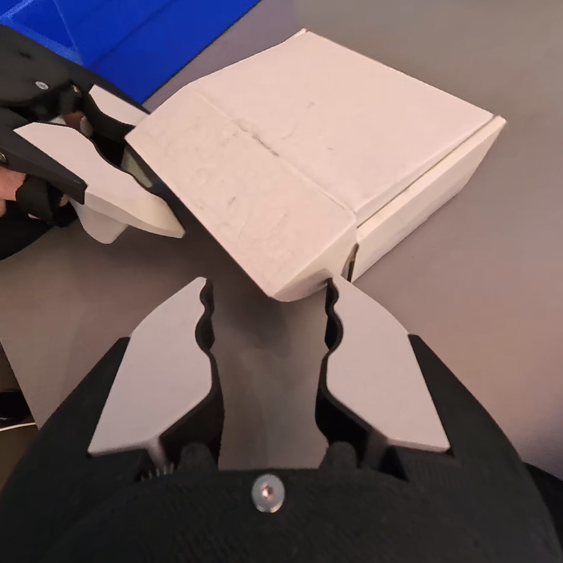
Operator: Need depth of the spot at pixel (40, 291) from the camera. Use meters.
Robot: roughly 0.222m
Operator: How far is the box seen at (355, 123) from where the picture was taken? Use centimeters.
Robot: roughly 15.8cm
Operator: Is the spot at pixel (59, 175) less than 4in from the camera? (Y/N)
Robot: N
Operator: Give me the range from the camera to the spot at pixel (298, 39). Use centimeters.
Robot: roughly 20.4cm
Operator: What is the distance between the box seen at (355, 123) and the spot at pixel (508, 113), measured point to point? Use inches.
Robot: roughly 5.9in
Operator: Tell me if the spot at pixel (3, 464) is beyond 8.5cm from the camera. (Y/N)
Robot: Y
